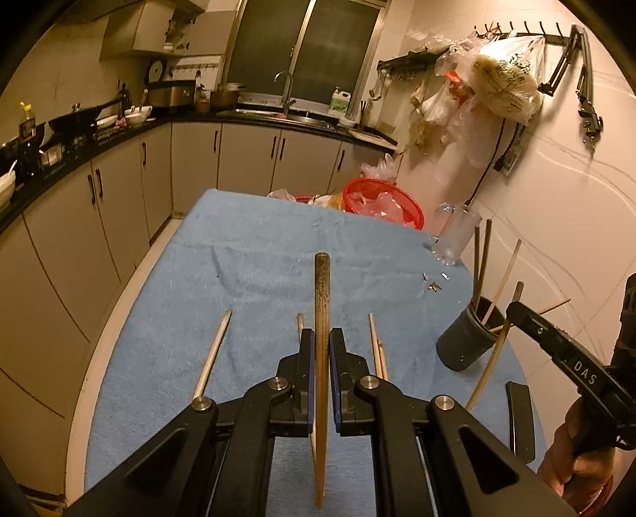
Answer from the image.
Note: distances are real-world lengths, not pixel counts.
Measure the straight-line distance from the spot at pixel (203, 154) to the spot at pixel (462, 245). 147.2 centimeters.
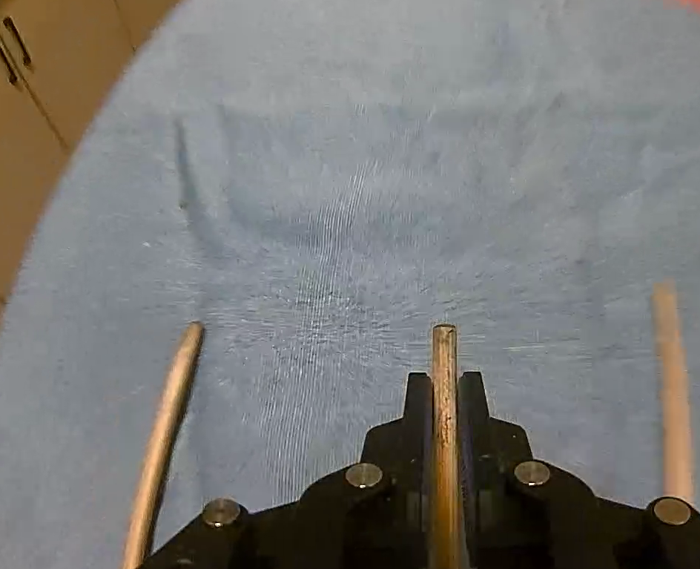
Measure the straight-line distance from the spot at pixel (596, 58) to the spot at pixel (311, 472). 29.7 centimeters.
